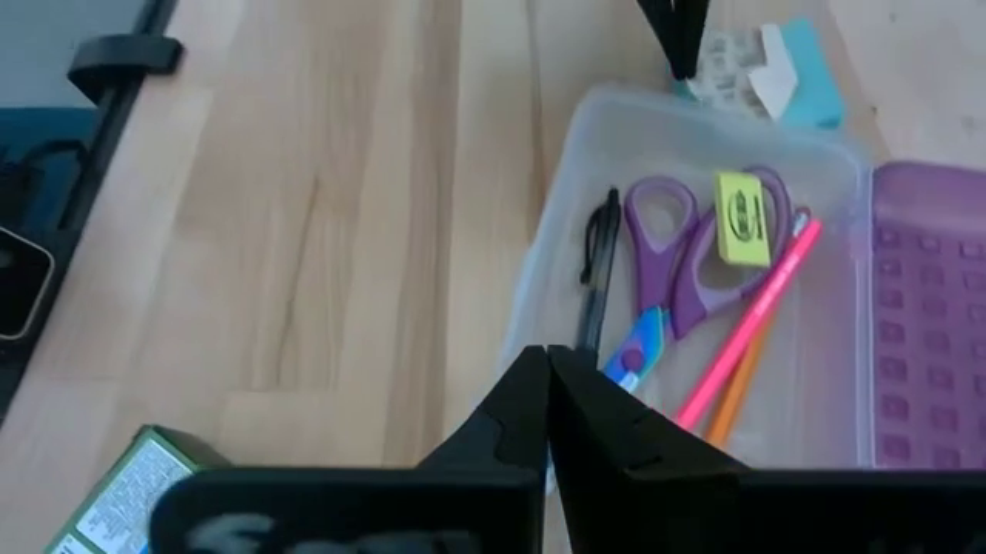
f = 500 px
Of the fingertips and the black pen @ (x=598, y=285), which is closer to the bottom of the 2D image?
the fingertips
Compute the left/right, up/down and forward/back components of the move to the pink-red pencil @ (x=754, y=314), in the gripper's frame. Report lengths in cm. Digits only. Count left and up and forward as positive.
-9.9, -3.2, 9.7
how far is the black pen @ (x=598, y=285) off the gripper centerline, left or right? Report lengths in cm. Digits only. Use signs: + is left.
-3.5
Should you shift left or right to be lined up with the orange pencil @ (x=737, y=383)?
right
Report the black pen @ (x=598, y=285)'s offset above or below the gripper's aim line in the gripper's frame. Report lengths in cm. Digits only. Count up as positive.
-2.5
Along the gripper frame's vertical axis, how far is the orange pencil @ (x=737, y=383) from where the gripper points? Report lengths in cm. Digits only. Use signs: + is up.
-5.6
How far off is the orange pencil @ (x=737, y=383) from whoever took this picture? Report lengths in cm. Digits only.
20.3
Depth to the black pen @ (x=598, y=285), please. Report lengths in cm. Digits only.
22.4
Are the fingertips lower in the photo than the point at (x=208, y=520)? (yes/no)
no
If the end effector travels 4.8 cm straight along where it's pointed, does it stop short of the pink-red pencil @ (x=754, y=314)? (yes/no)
yes
